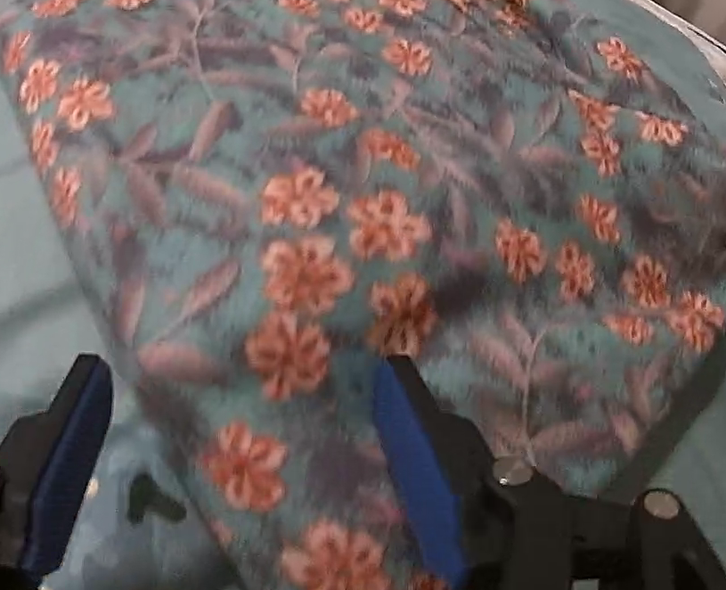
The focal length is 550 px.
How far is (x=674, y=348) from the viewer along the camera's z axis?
151mm

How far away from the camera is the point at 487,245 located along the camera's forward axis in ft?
0.483

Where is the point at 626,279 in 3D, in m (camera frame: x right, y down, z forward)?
(0.088, -0.003, 0.165)

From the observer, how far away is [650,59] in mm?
310

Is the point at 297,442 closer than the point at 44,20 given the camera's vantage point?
Yes

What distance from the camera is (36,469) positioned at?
0.069 metres

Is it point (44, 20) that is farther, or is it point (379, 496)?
point (44, 20)

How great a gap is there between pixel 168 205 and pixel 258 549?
0.085 m

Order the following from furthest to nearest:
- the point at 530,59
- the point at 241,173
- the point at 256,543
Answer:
the point at 530,59
the point at 241,173
the point at 256,543

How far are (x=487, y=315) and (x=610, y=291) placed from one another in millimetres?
50

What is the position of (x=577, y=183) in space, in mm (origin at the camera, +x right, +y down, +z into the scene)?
(73, -34, 169)

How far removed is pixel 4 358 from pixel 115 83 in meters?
0.090

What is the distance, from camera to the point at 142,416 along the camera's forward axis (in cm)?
13.1

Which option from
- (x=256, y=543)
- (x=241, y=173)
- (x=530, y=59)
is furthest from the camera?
(x=530, y=59)

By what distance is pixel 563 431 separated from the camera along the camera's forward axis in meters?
0.135

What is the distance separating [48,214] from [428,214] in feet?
0.392

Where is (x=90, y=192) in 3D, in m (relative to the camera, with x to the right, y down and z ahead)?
(-0.071, -0.026, 0.127)

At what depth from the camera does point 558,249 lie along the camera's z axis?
15.8cm

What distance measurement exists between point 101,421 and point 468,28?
0.615ft

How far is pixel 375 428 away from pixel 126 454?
0.205 feet

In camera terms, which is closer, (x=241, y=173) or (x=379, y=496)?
(x=379, y=496)

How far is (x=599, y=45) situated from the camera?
18.2 centimetres

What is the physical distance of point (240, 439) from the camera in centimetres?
11.4
